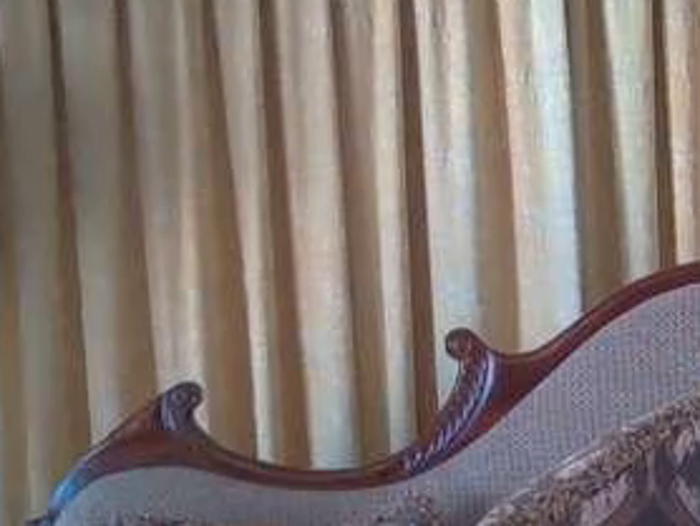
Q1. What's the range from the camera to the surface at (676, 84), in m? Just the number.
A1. 2.380

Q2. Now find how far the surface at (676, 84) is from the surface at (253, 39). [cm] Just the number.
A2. 104.4

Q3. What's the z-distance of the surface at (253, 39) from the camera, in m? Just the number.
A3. 2.528

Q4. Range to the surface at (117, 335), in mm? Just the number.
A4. 2590

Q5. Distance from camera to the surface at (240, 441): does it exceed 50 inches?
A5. yes

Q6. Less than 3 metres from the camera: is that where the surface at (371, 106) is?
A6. yes

